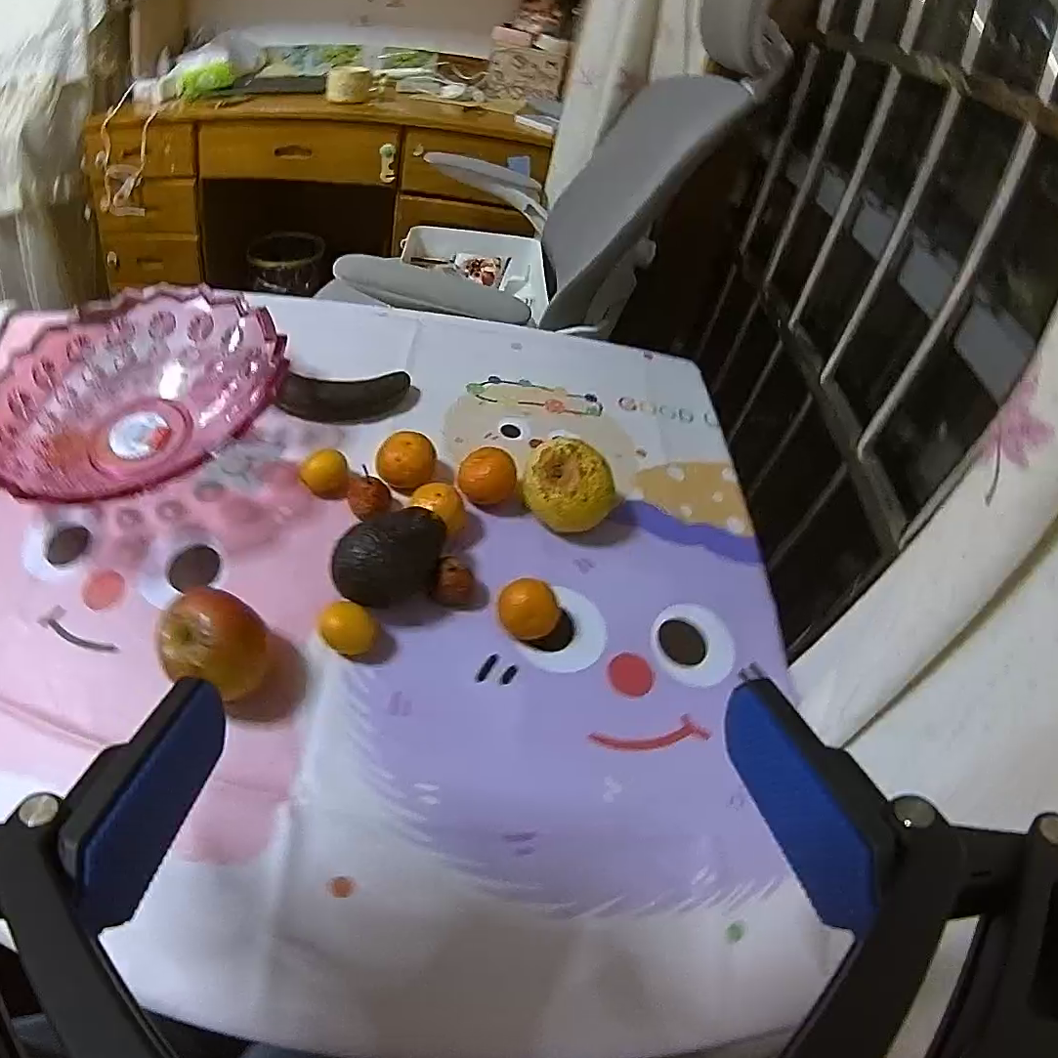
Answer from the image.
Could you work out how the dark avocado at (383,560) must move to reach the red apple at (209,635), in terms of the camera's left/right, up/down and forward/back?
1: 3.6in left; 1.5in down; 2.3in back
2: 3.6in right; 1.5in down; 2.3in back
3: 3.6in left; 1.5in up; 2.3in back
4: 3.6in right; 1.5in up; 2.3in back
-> 1
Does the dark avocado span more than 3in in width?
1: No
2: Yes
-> 1
